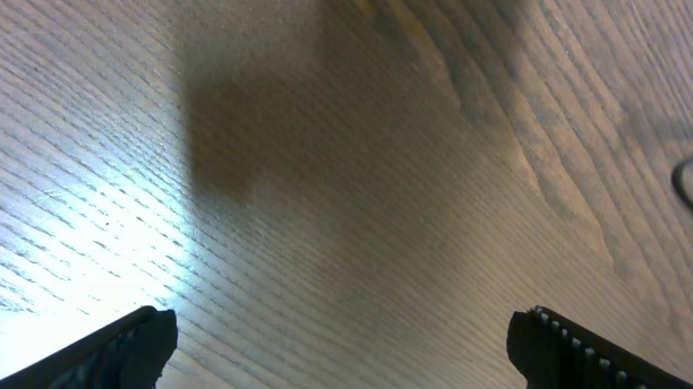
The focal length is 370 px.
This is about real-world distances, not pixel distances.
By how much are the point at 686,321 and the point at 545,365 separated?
0.293 metres

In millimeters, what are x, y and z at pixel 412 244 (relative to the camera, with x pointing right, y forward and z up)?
(35, 192, -26)

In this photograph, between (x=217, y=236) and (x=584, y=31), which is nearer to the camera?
(x=217, y=236)

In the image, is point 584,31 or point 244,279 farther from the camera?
point 584,31

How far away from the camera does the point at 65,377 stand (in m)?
0.062

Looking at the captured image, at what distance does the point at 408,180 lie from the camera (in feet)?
0.599

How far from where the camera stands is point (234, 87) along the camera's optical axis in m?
0.151

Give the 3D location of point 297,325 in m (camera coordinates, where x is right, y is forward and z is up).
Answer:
(-0.025, 0.184, -0.066)

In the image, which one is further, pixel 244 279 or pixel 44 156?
pixel 244 279

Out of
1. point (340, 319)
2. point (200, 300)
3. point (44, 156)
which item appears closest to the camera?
point (44, 156)

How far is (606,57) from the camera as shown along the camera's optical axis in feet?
0.652

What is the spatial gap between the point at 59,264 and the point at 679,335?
1.321 ft

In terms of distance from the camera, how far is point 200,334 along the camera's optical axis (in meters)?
0.171

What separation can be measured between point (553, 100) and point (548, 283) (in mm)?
111

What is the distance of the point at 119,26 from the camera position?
13.5 centimetres

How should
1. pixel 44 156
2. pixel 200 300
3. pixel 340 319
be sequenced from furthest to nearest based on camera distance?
pixel 340 319 > pixel 200 300 > pixel 44 156

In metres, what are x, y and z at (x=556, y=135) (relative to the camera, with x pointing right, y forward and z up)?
(0.116, 0.202, 0.033)

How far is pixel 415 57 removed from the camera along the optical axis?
16.9 cm

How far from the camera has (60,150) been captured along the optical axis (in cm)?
13.9

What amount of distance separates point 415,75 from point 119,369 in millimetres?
154

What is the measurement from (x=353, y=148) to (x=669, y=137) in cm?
20.5

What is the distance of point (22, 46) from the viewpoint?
0.128 m

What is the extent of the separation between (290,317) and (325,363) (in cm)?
3.6
